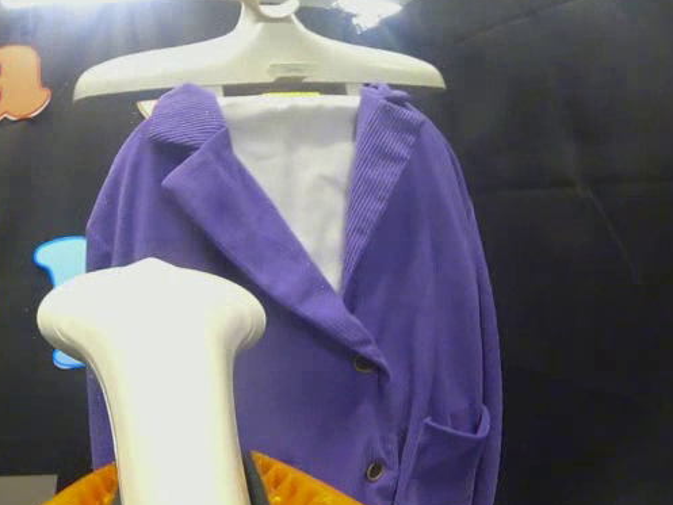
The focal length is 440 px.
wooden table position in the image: No wooden table visible.
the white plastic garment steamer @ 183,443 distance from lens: 0.108 metres.
